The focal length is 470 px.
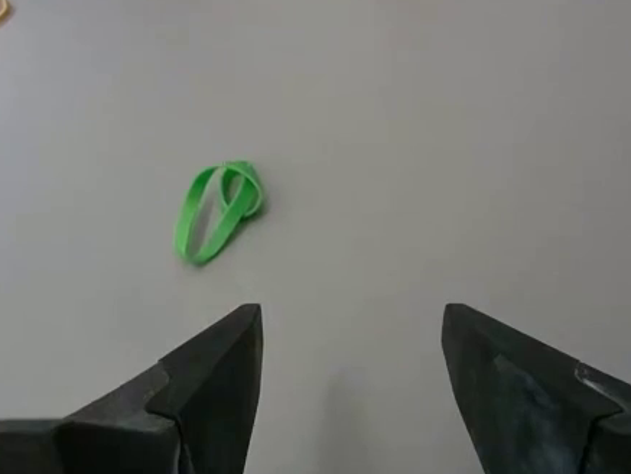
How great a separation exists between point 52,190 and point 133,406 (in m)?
0.18

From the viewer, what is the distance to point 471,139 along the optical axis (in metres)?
0.20

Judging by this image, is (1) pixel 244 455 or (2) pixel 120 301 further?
(2) pixel 120 301

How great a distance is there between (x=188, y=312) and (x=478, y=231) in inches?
4.46

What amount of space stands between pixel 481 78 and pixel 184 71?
145mm

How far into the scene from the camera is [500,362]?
0.08 metres

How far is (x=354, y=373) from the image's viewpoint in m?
0.16

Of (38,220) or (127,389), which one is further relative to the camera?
(38,220)

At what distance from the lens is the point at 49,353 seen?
0.17 m

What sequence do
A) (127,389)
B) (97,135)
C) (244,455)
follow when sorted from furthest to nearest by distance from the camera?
(97,135) > (244,455) > (127,389)

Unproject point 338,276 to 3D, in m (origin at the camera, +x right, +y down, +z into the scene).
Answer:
(0.008, 0.015, 0.175)

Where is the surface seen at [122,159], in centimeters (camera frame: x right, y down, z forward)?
(-8.9, -3.5, 21.4)

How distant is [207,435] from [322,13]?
0.769 ft

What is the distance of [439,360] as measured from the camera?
0.511 feet

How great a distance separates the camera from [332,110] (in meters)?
0.21

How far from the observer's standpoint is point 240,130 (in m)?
0.21

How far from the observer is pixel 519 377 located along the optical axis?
2.89 inches
